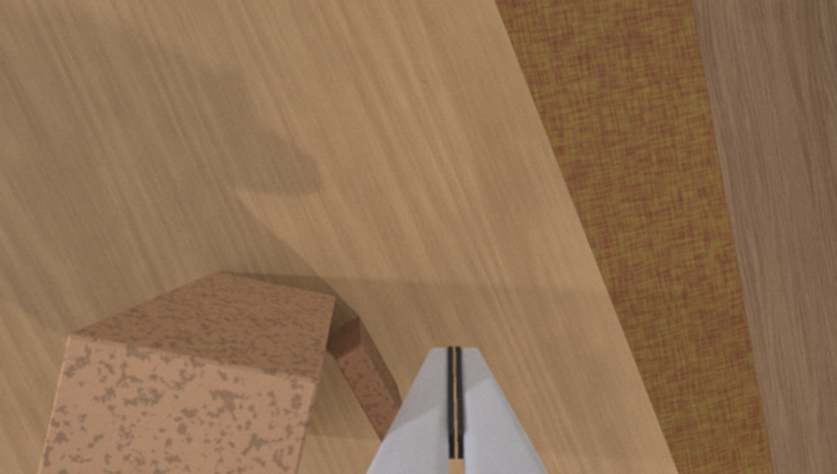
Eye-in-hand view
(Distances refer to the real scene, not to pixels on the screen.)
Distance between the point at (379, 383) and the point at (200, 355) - 3.5 inches
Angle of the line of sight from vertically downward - 8 deg
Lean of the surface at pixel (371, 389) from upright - 90 deg
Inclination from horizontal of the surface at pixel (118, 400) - 0 deg
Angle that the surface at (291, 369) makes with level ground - 90 deg
